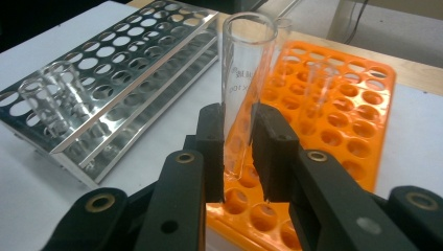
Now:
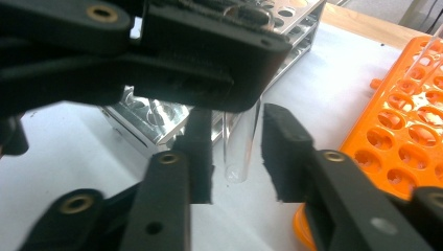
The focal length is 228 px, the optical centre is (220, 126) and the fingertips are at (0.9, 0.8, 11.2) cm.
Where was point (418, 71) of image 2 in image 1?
[287, 69]
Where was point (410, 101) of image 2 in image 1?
[277, 94]
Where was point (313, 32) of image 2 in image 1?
[217, 43]
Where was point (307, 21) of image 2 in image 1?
[207, 35]
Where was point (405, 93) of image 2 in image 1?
[275, 88]
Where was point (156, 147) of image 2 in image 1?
[51, 156]
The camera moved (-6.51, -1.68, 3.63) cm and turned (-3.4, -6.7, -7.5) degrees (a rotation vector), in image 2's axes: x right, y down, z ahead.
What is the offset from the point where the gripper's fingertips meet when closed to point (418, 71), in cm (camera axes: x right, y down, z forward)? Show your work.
In image 1: (287, 69)
Lens distortion: small
With the camera's turn undone = (287, 69) rotated by (3.4, 6.7, 7.5) degrees = (327, 63)
Parallax in x = 327 - 418 = -91 px
Pixels from centre = 327 - 220 = 107 px
Depth = (focal length * move right - pixels from centre * move ahead) / parallax = (228 * (-6.51) - 107 * 3.63) / (-91) = (-1484.28 - 388.41) / (-91) = -1872.69 / (-91) = 20.6 cm
Right of the camera ~ 18.1 cm
Down from the camera ~ -5.0 cm
From the fingertips = (right, down, depth) - fingertips = (18.1, -5.0, 20.6) - (0.9, 0.8, 11.2) = (17.2, -5.8, 9.4) cm
Would closing now pinch that exact spot? no
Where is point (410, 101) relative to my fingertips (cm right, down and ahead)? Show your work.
In image 1: (277, 94)
Lens distortion: small
With the camera's turn undone = (277, 94) rotated by (3.4, 6.7, 7.5) degrees = (312, 89)
Parallax in x = 312 - 410 = -98 px
Pixels from centre = 312 - 220 = 92 px
Depth = (focal length * move right - pixels from centre * move ahead) / parallax = (228 * (-6.51) - 92 * 3.63) / (-98) = (-1484.28 - 333.96) / (-98) = -1818.24 / (-98) = 18.6 cm
Right of the camera ~ 15.7 cm
Down from the camera ~ -2.0 cm
From the fingertips = (right, down, depth) - fingertips = (15.7, -2.0, 18.6) - (0.9, 0.8, 11.2) = (14.8, -2.8, 7.4) cm
Would closing now pinch that exact spot? no
